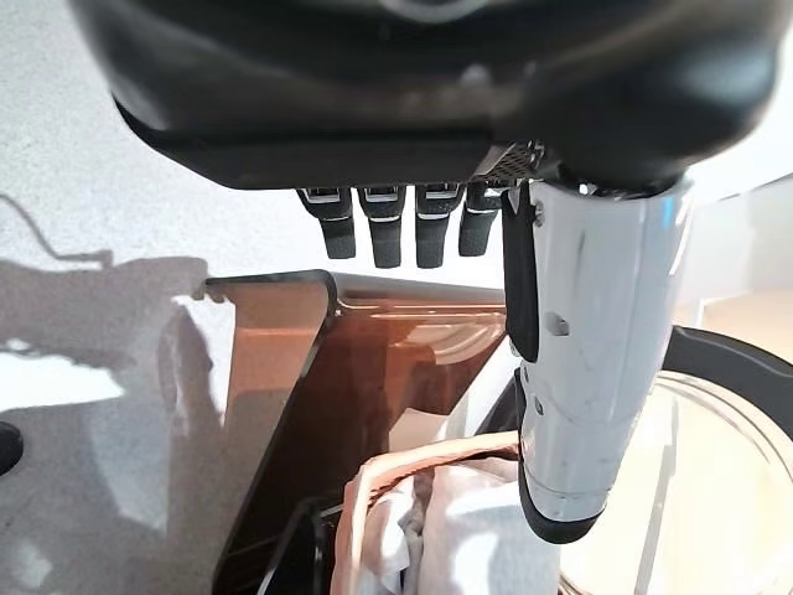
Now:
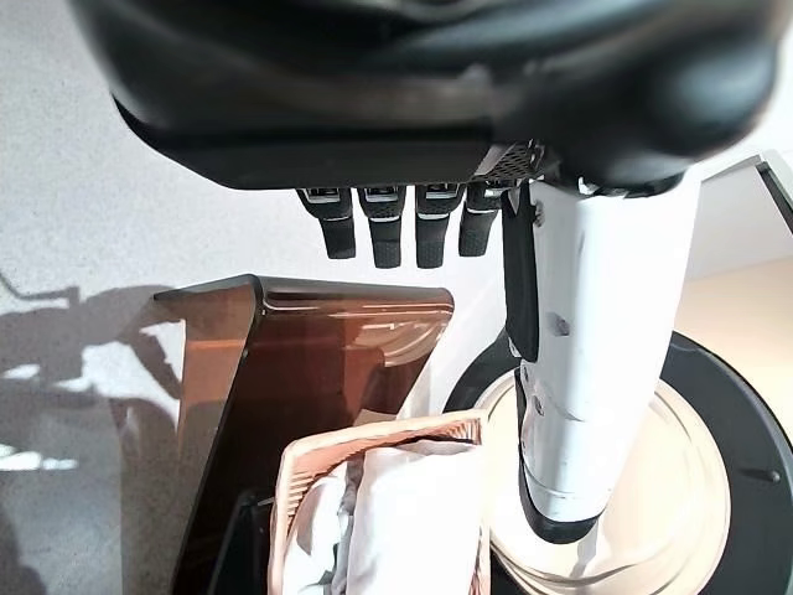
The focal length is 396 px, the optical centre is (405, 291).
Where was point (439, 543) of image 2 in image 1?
[519, 577]
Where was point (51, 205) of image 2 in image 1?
[109, 181]
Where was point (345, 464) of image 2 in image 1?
[410, 478]
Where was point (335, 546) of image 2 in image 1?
[403, 568]
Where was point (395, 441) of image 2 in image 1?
[463, 458]
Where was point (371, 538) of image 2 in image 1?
[446, 566]
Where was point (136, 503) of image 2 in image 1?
[183, 490]
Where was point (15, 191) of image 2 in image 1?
[75, 166]
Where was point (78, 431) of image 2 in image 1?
[129, 415]
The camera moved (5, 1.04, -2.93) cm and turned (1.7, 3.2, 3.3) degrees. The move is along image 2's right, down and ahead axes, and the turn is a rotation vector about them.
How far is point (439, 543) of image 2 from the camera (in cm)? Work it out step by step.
Same point in image 1: (519, 577)
Lens distortion: small
With the camera's turn undone = (519, 577) rotated by (-1.7, -3.2, -3.3) degrees = (514, 584)
Shift in x = 514 - 439 = 75 px
Pixels from centre = 514 - 405 = 109 px
Depth = (focal length * move right - pixels from centre * move ahead) / shift = (396 * 5 - 109 * (-2.93)) / 75 = (1980 - (-319.37)) / 75 = 2299.37 / 75 = 30.7 cm
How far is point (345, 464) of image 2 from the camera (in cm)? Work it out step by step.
Same point in image 1: (410, 478)
Lens distortion: small
With the camera's turn undone = (410, 478) rotated by (-1.7, -3.2, -3.3) degrees = (399, 493)
Shift in x = 399 - 345 = 54 px
Pixels from centre = 399 - 405 = -6 px
Depth = (focal length * move right - pixels from centre * move ahead) / shift = (396 * 5 - (-6) * (-2.93)) / 54 = (1980 - 17.58) / 54 = 1962.42 / 54 = 36.3 cm
